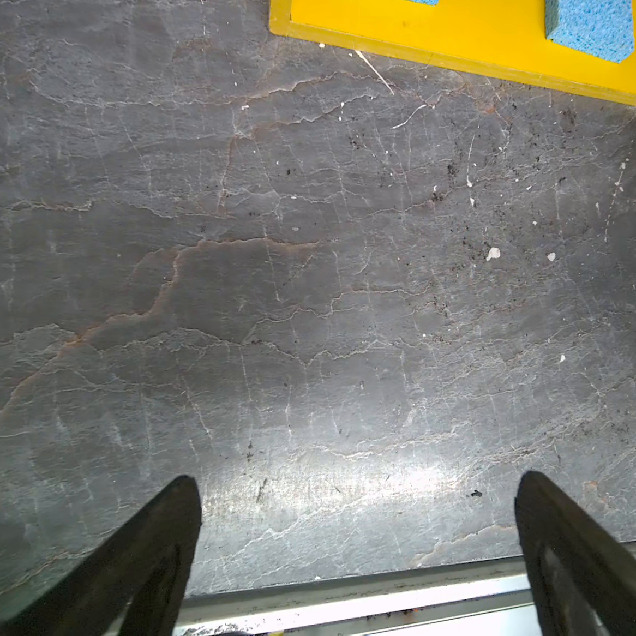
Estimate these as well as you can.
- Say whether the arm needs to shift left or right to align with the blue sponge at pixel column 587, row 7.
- The answer is right.
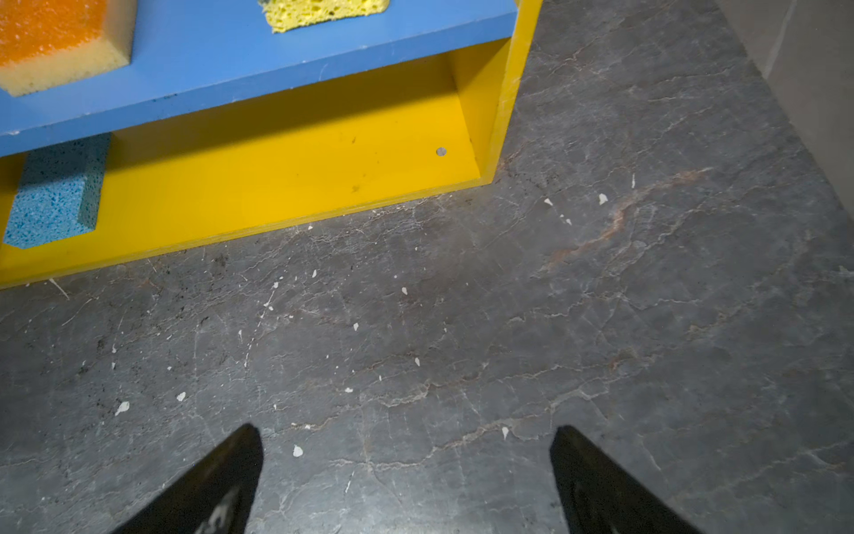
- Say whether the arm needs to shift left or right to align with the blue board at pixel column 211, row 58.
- The answer is left.
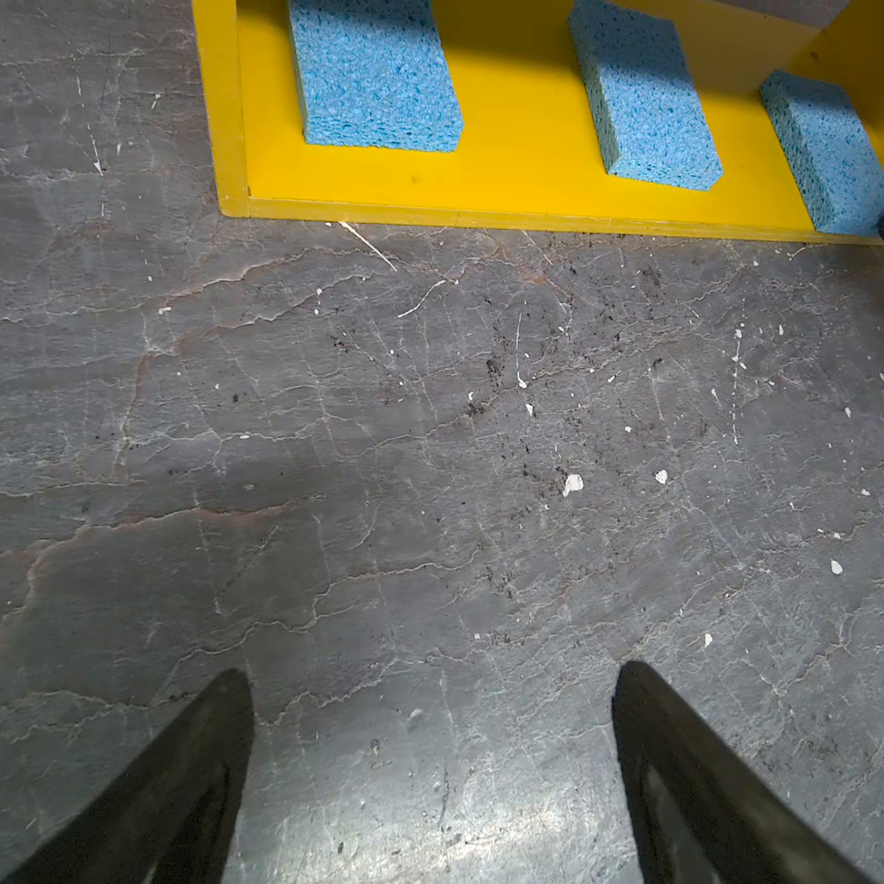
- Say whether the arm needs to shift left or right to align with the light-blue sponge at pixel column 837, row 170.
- The answer is right.
